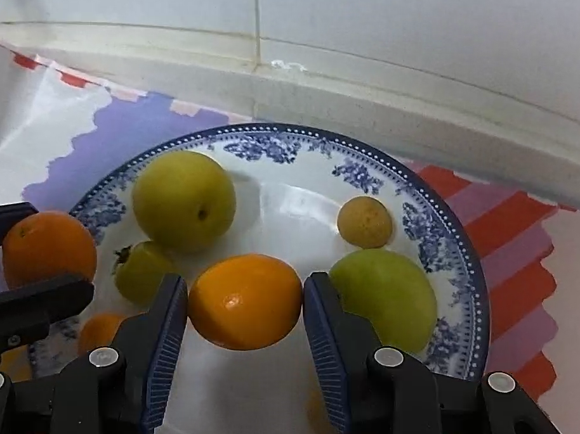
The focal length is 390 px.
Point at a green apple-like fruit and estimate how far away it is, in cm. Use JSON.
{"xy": [184, 195], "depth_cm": 16.7}
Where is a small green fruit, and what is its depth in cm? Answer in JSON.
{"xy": [142, 263], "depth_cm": 16.1}
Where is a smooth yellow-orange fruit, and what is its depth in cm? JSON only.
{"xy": [99, 329], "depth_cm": 13.7}
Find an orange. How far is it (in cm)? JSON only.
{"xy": [247, 301], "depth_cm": 11.0}
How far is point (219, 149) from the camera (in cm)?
23.2
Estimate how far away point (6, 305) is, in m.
0.10
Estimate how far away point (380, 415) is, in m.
0.06
